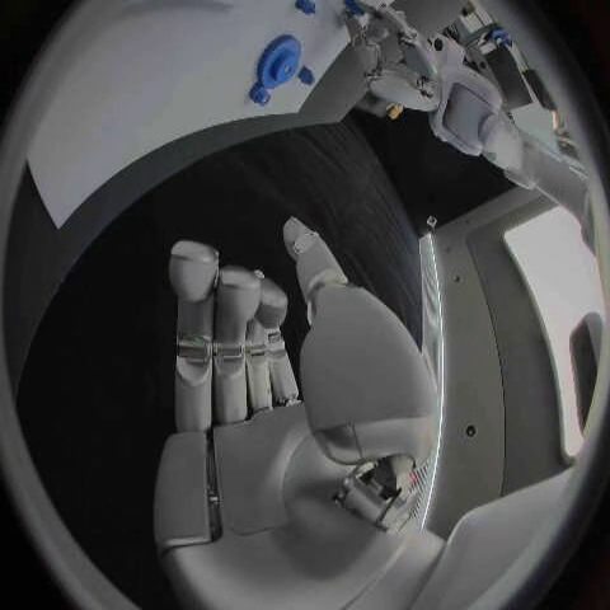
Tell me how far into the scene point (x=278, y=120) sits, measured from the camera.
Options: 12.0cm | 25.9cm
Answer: 25.9cm
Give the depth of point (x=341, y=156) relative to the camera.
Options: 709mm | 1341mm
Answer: 1341mm
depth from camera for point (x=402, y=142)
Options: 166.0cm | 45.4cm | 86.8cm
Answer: 166.0cm
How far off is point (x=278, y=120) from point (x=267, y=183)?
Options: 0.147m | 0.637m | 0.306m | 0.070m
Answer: 0.637m
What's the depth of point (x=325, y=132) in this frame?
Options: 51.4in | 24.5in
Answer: 51.4in
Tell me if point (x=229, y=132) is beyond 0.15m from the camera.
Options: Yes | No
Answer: Yes
